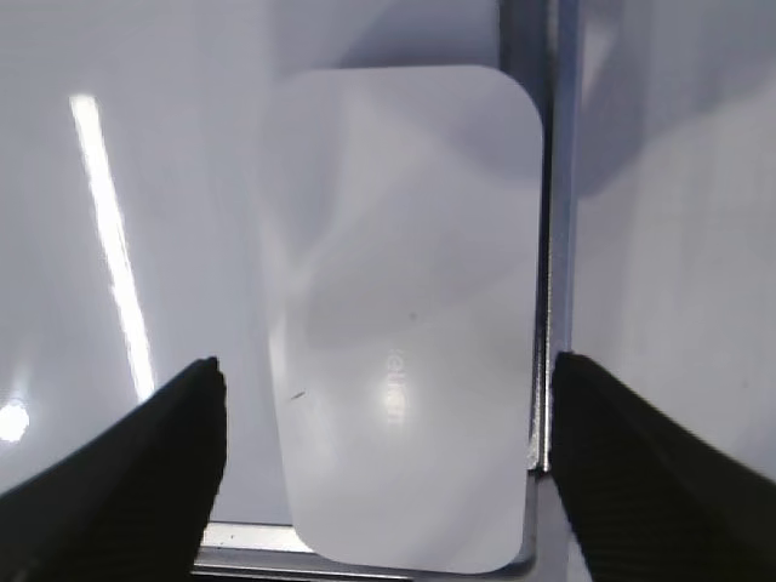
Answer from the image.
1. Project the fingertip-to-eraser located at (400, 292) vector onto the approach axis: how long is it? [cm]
2 cm.
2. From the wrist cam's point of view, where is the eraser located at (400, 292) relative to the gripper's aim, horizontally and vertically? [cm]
Right by 0 cm, up by 1 cm.
